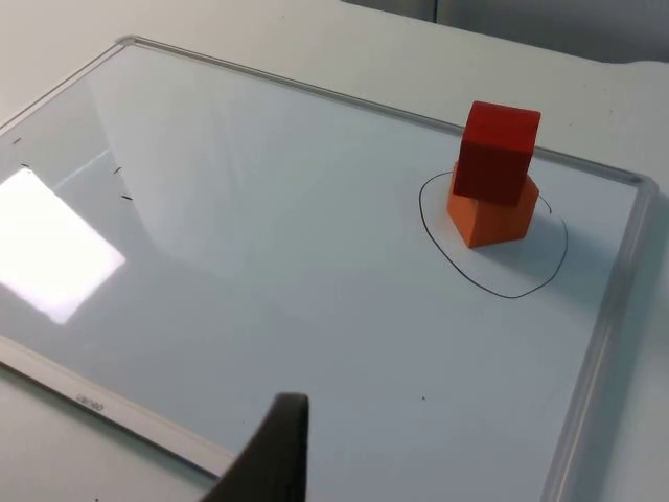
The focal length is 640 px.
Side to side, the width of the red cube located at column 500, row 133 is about 4.6 centimeters.
